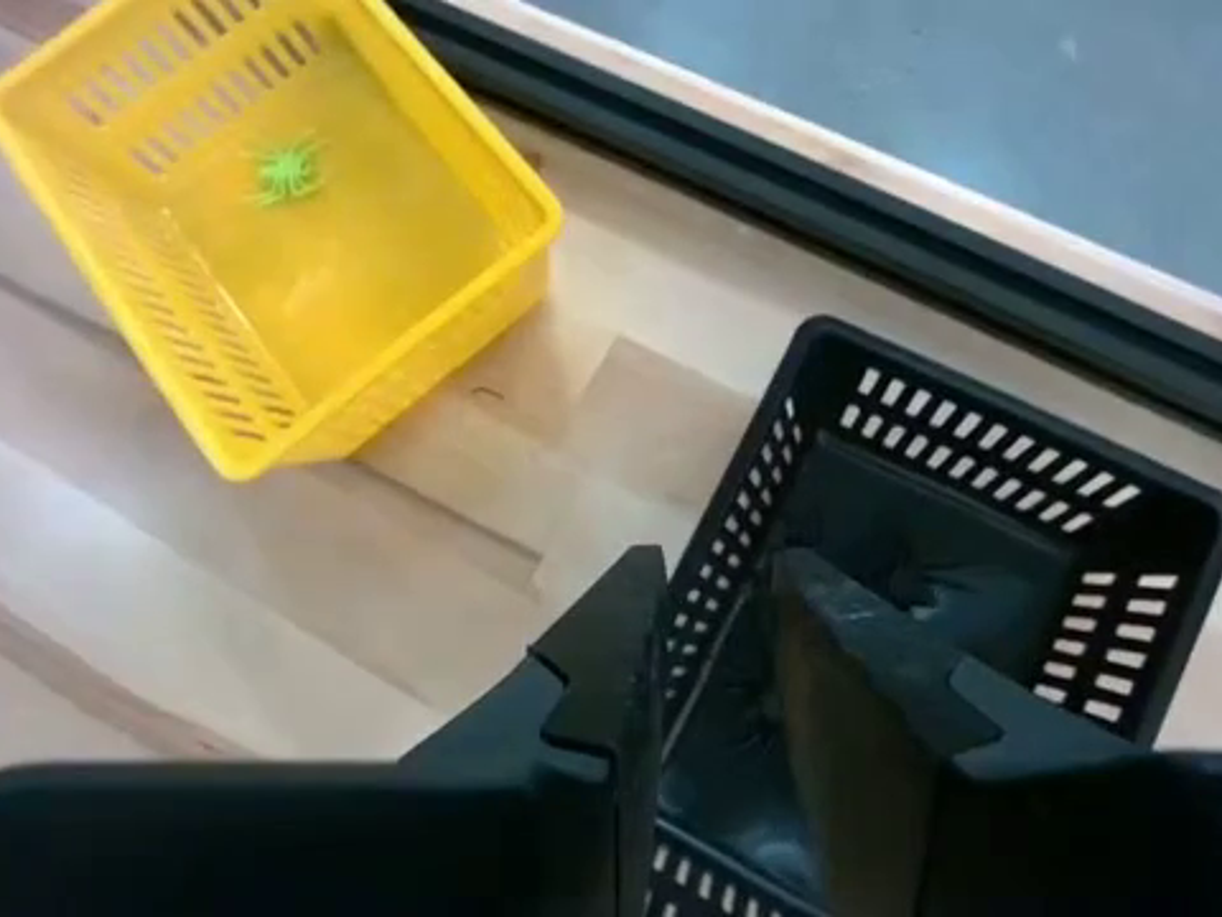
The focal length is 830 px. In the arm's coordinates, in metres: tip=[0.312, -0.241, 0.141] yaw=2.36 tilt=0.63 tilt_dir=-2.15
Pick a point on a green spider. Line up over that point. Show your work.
Green spider: at (286, 169)
Spot straight below the gripper: (762, 636)
Offset right in the picture ≈ -0.160 m
Offset up in the picture ≈ 0.158 m
Picture right, in the arm's axes = (cos(yaw), sin(yaw)) = (cos(2.36), sin(2.36)) = (-0.710, 0.704)
Picture up, in the arm's axes = (-sin(yaw), cos(yaw)) = (-0.704, -0.710)
Move = offset right × picture right + offset up × picture up = -0.160 × (-0.710, 0.704) + 0.158 × (-0.704, -0.710) = (0.002, -0.225) m
New position = tip + move = (0.312, -0.241) + (0.002, -0.225) = (0.314, -0.466) m
Length of the move = √(0.002² + (-0.225)²) = 0.225 m
Lined up already (within 0.02 m)? 0.225 ≥ 0.02, so no
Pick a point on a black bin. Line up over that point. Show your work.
Black bin: at (1009, 526)
Spot straight below the gripper: (762, 636)
Offset right in the picture ≈ 0.073 m
Offset up in the picture ≈ 0.032 m
Picture right, in the arm's axes = (cos(yaw), sin(yaw)) = (cos(2.36), sin(2.36)) = (-0.710, 0.704)
Picture up, in the arm's axes = (-sin(yaw), cos(yaw)) = (-0.704, -0.710)
Move = offset right × picture right + offset up × picture up = 0.073 × (-0.710, 0.704) + 0.032 × (-0.704, -0.710) = (-0.074, 0.029) m
New position = tip + move = (0.312, -0.241) + (-0.074, 0.029) = (0.238, -0.212) m
Length of the move = √((-0.074)² + 0.029²) = 0.079 m
Lined up already (within 0.02 m)? 0.079 ≥ 0.02, so no
